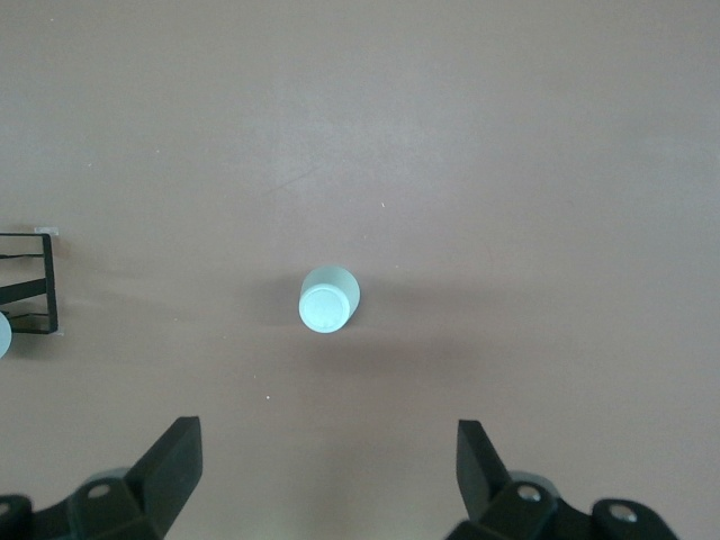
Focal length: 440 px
1. Compute the norm of the vector from pixel (x=330, y=406) to pixel (x=213, y=34). Measure in millimeters. A rough figure will do.
approximately 492 mm
2. How distant is pixel (x=359, y=449) from pixel (x=291, y=358)? Measure in millimeters. A rough figure will do.
approximately 159 mm
3. Depth estimate for pixel (x=480, y=411), please. Measure in millimeters. A rough figure will do.
approximately 587 mm
